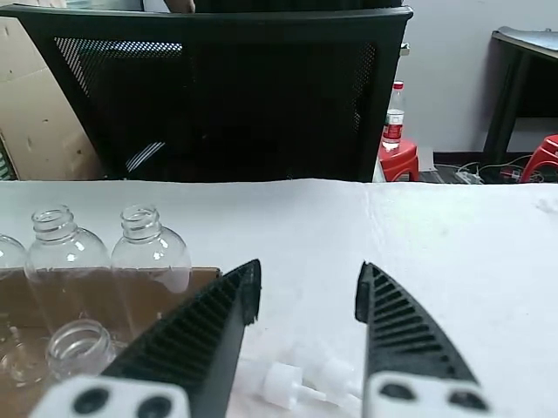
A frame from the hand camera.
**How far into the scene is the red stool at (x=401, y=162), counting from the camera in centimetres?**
~153.9 centimetres

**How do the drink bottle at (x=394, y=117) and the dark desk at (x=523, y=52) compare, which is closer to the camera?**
the drink bottle

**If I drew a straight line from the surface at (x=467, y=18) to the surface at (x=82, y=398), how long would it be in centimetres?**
~235.9 centimetres

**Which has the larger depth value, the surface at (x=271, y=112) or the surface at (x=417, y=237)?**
the surface at (x=271, y=112)

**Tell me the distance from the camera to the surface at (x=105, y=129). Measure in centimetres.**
~63.2 centimetres

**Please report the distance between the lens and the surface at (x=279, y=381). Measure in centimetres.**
~25.2 centimetres

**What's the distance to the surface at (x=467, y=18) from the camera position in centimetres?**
~199.0 centimetres

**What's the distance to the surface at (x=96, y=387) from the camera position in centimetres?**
~7.6 centimetres

